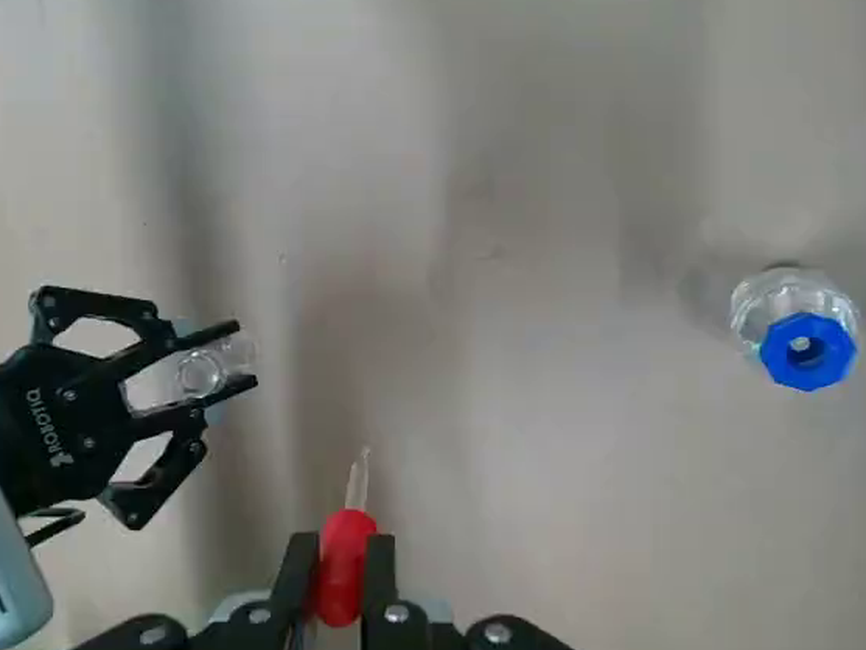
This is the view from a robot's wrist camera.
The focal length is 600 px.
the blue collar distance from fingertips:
25.4 cm.
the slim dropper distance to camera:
14.1 cm.
